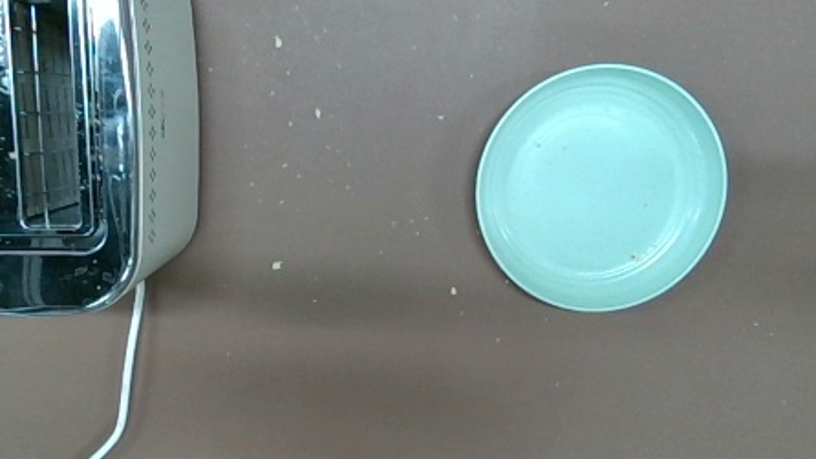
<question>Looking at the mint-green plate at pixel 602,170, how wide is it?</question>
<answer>7.8 in.</answer>
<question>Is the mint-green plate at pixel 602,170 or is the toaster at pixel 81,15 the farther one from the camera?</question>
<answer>The mint-green plate.</answer>
